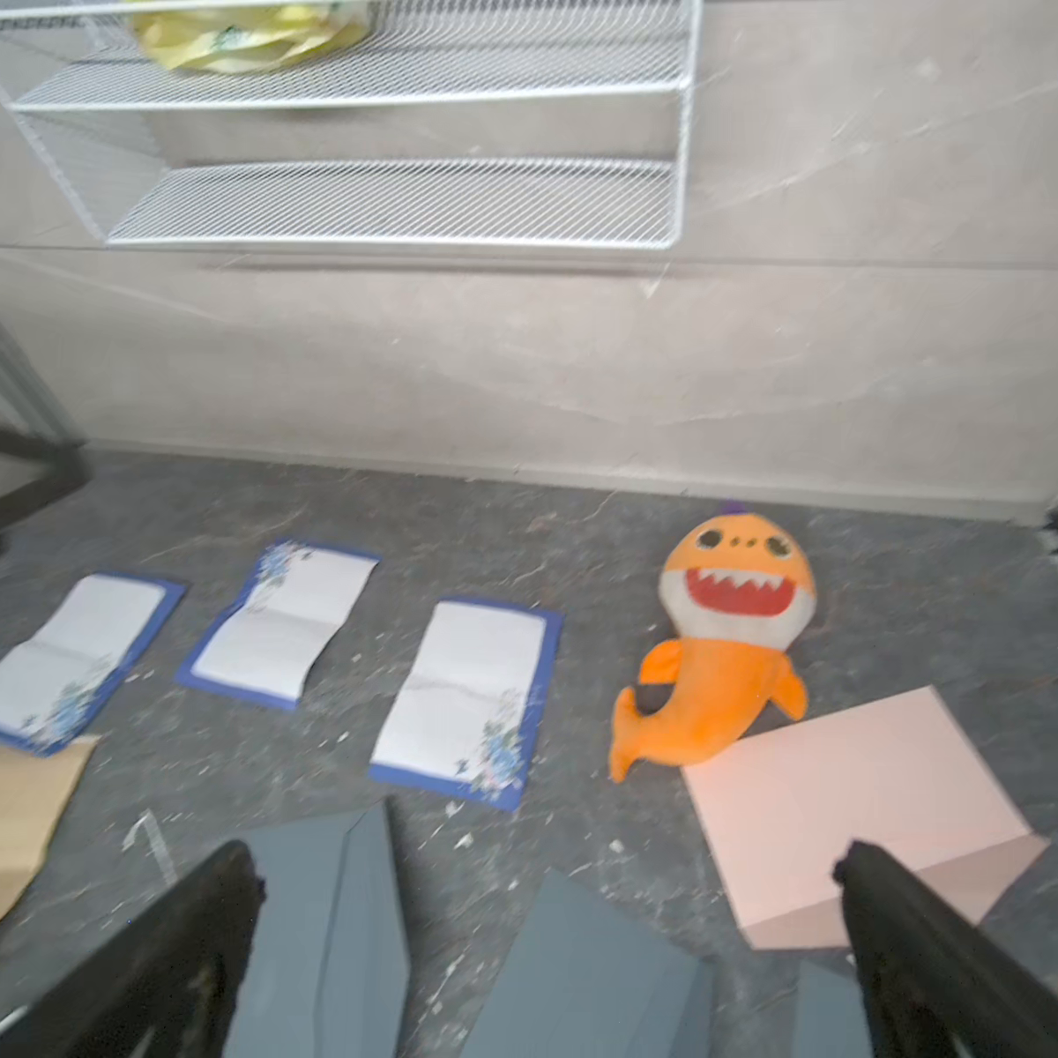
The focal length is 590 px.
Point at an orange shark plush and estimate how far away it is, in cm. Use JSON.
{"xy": [733, 642], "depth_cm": 44.4}
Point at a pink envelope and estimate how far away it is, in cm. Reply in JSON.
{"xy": [853, 796], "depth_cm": 44.0}
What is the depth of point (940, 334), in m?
0.51
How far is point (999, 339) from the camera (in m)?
0.51
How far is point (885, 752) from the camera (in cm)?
45.9
